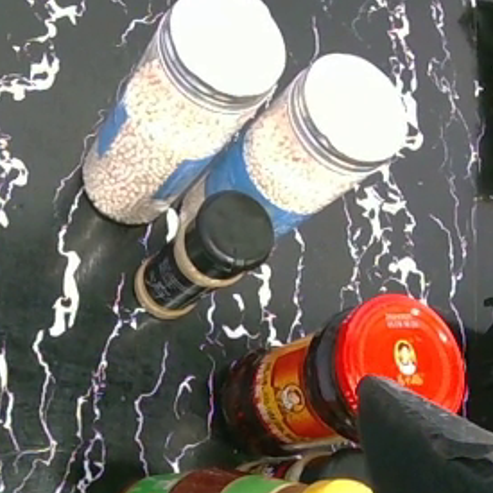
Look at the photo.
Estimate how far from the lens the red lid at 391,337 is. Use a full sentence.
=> From where the picture was taken, the red lid at 391,337 is about 31.1 cm away.
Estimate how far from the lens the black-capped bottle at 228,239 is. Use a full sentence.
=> From where the picture was taken, the black-capped bottle at 228,239 is about 33.2 cm away.
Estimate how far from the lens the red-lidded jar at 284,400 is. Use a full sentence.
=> From where the picture was taken, the red-lidded jar at 284,400 is about 35.5 cm away.
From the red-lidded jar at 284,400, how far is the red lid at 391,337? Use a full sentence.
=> The Euclidean distance from the red-lidded jar at 284,400 to the red lid at 391,337 measures 6.9 cm.
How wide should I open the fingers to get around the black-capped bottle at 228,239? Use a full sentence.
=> The real width of the black-capped bottle at 228,239 is roughly 3.6 cm.
